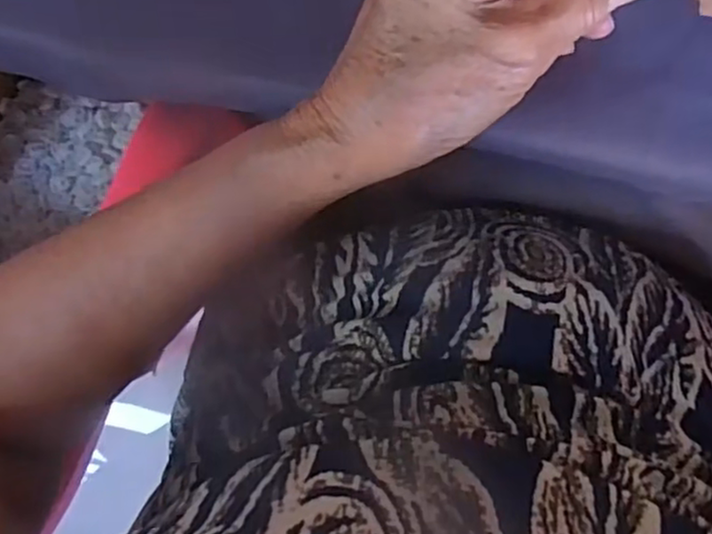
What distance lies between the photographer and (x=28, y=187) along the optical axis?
77.4 centimetres

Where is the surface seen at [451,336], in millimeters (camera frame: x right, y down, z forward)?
(38, 26, 265)

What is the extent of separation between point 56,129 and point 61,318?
607 mm

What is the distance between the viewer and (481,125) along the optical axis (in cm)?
21.8

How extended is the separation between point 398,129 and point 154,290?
0.358 ft

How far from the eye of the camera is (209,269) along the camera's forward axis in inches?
9.82

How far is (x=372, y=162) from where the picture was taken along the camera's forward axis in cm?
22.1

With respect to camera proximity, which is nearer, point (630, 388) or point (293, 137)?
point (293, 137)

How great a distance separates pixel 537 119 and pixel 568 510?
151mm

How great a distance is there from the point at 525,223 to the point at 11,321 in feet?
0.72

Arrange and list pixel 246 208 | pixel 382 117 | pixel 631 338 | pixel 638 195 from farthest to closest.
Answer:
1. pixel 638 195
2. pixel 631 338
3. pixel 246 208
4. pixel 382 117

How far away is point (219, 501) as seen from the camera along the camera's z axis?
0.21 metres

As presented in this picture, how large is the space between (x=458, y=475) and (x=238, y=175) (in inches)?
4.72

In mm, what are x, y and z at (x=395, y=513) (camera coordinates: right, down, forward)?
(12, 69, 197)

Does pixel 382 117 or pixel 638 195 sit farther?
pixel 638 195

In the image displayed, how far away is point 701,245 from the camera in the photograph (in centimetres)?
32.0

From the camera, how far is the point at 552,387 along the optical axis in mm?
254

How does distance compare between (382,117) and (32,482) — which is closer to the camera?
(382,117)

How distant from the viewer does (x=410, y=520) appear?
19.6 centimetres

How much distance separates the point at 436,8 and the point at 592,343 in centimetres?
14.1

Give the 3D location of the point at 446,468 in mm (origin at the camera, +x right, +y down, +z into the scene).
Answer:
(28, 62, 214)

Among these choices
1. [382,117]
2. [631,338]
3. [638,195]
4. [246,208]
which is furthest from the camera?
[638,195]

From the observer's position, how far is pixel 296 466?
0.21 metres
